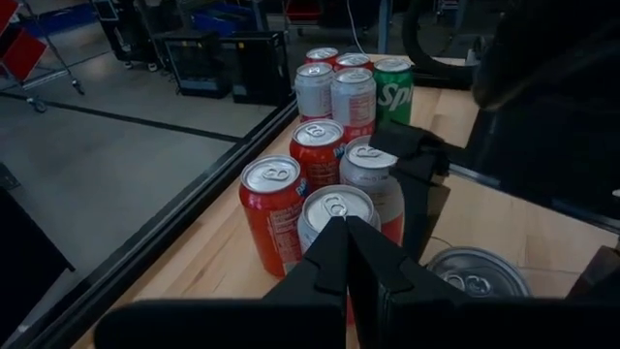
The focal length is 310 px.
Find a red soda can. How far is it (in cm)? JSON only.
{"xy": [324, 54], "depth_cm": 52.8}
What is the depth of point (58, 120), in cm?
286.7
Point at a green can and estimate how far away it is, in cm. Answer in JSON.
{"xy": [392, 68], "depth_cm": 45.4}
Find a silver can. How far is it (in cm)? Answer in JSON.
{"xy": [339, 200], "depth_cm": 24.8}
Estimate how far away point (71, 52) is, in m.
4.210
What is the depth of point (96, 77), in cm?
375.3
